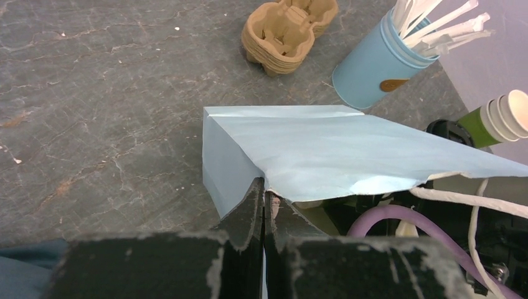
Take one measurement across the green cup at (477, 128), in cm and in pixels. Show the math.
Actual span ~ 7.1 cm
Edges: (470, 112), (485, 146)
Span in pixels = sqrt((485 - 470)**2 + (146 - 112)**2) = 37 px
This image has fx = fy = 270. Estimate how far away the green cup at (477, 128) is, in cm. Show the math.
Distance = focal length * actual span / span in pixels = 270 * 7.1 / 37 = 51.8 cm
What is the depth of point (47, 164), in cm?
31.5
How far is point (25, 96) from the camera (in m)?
0.331
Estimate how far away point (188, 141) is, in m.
0.385
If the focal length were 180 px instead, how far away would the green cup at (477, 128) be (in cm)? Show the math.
Distance = focal length * actual span / span in pixels = 180 * 7.1 / 37 = 34.5 cm
